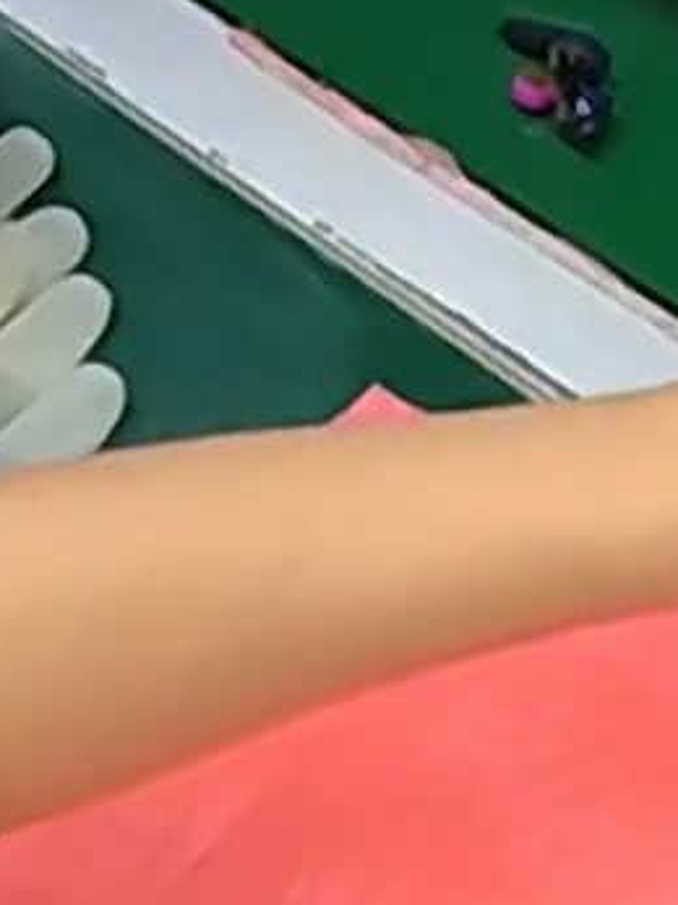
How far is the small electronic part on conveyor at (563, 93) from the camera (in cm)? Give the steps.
Endpoints: (577, 27), (577, 150)
True span: about 3.3 cm
Span in pixels = 150 - 27 = 123 px
Focal length: about 1950 px
Depth = focal length * true span / span in pixels = 1950 * 3.3 / 123 = 52.3 cm
